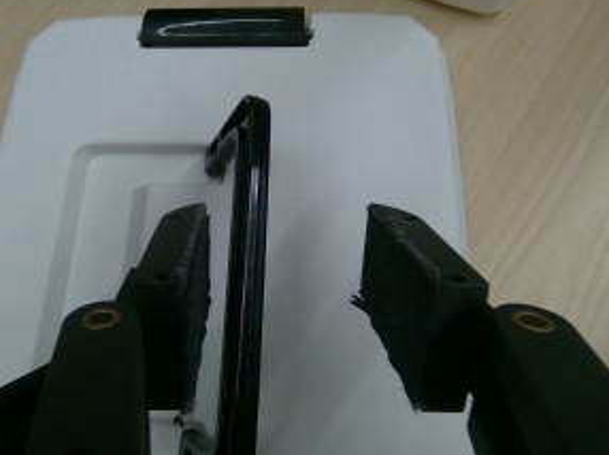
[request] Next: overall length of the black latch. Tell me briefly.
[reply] In real life, the black latch is about 6.8 cm long.
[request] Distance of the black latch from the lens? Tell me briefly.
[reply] Looking through the camera, the black latch is about 18.5 cm away.
